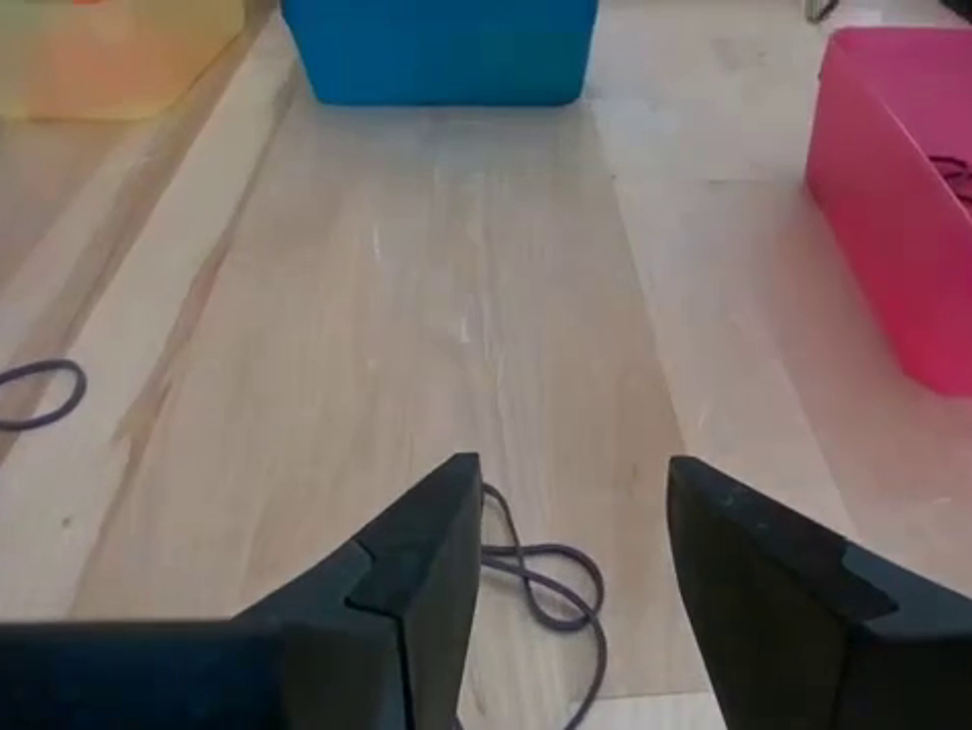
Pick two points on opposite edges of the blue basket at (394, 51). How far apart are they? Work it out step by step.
True size ≈ 16.7 cm
Edge pixels: (302, 53), (587, 53)
Size in pixels = 587 − 302 = 285 px
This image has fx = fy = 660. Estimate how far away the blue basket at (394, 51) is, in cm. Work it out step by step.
Distance = focal length × true size / size in pixels = 660 × 16.7 / 285 = 38.7 cm
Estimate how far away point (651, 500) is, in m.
0.214
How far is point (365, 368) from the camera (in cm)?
25.5
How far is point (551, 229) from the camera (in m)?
0.318
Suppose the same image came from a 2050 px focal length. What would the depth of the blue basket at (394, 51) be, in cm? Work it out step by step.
Distance = focal length × true size / size in pixels = 2050 × 16.7 / 285 = 120.1 cm
